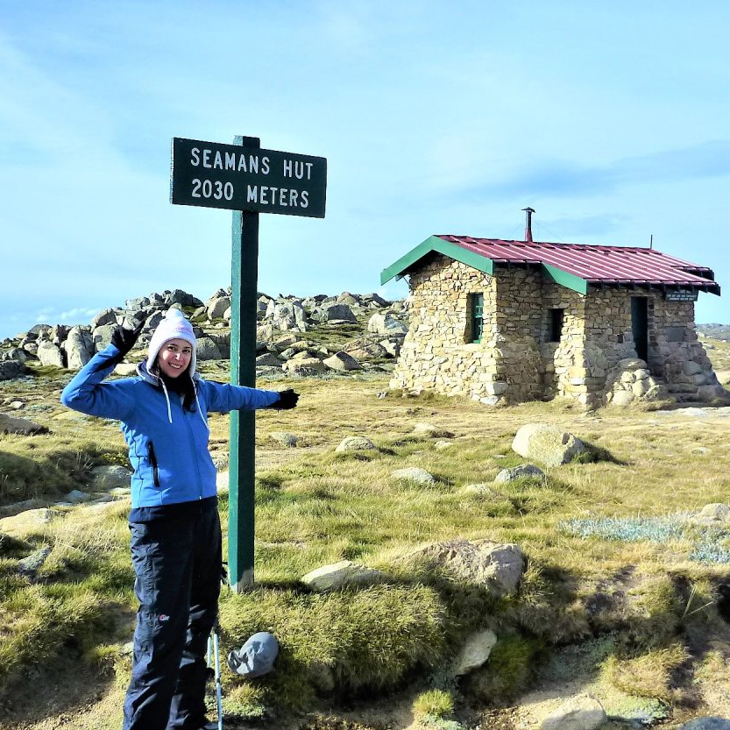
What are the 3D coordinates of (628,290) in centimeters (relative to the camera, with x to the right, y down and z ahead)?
(765, -217, 2249)

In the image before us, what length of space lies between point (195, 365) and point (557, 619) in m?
3.77

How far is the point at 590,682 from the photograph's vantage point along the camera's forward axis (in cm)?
586

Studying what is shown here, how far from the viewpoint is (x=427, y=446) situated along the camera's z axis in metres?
14.4

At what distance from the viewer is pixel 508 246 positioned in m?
23.8

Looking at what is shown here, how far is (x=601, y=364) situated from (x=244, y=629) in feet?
57.7

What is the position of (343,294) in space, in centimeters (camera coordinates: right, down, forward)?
(-178, -591, 6446)

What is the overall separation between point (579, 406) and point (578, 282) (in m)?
3.35

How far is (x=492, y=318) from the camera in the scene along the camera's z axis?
2192 cm

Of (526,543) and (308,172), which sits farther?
(526,543)

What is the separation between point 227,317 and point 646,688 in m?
45.9

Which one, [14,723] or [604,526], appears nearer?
[14,723]

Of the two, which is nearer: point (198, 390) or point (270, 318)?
point (198, 390)

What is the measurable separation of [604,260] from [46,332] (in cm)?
3769

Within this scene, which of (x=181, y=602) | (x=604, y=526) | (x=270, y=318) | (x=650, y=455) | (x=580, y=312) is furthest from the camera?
(x=270, y=318)

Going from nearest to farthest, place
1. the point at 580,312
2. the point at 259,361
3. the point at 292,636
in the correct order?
the point at 292,636 → the point at 580,312 → the point at 259,361

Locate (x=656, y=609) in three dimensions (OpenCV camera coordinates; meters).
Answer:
(2.41, 2.02, 6.43)

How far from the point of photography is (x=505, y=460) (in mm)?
12555

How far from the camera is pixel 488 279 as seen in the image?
72.5 feet

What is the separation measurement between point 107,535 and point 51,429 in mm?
11008

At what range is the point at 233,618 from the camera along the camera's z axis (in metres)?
5.80

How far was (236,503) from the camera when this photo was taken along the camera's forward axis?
6.26 m

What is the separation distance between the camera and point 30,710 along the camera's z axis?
5057 millimetres
